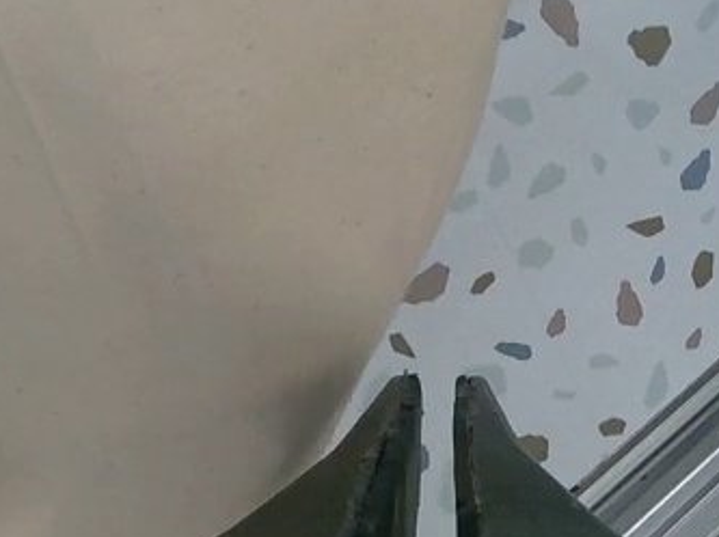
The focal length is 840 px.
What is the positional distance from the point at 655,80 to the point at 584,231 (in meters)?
0.062

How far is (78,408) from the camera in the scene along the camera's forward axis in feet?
0.739

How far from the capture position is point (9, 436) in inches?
8.70

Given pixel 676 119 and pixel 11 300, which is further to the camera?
pixel 676 119

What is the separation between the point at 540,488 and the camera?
9.2cm

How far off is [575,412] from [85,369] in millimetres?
188

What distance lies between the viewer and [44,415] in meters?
0.222

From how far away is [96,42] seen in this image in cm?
20.4

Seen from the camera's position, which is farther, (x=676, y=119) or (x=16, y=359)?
(x=676, y=119)

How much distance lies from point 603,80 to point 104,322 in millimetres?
184

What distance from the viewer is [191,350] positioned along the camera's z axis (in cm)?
23.3

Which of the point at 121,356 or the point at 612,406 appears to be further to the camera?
the point at 612,406

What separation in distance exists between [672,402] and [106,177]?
248 millimetres

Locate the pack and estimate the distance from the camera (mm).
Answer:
(106, 111), 207 mm

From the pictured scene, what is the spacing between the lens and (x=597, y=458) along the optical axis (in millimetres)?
338

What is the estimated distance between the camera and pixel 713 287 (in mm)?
338

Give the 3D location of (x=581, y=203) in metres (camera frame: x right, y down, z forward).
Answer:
(0.082, -0.024, 0.302)

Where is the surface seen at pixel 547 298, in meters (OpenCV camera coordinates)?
(0.070, 0.011, 0.307)
